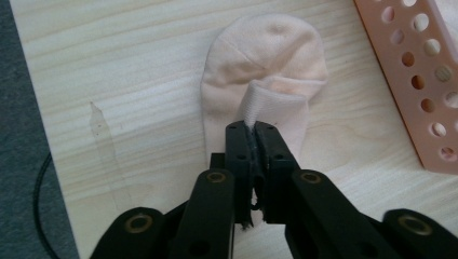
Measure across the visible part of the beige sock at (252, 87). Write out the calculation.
Actual size ≈ 7.4 cm
Edges: (201, 86), (319, 89)
Size in pixels = sqrt((319 - 201)^2 + (89 - 86)^2) = 118 px
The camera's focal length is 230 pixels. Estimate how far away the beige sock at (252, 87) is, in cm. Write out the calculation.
Distance = focal length * actual size / size in pixels = 230 * 7.4 / 118 = 14.4 cm
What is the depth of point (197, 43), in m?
0.154
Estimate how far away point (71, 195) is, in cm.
13.6
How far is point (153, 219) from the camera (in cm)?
5.9
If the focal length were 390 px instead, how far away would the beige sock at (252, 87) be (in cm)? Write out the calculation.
Distance = focal length * actual size / size in pixels = 390 * 7.4 / 118 = 24.5 cm
